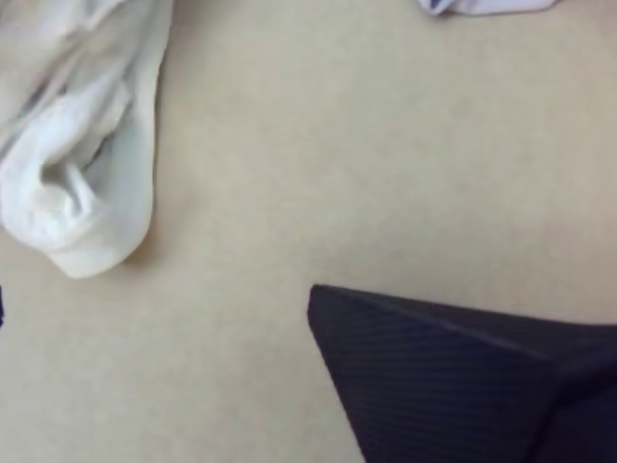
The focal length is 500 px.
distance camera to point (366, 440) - 9 cm.
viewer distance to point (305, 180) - 19 cm.
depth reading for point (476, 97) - 20 cm.
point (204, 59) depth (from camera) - 21 cm.
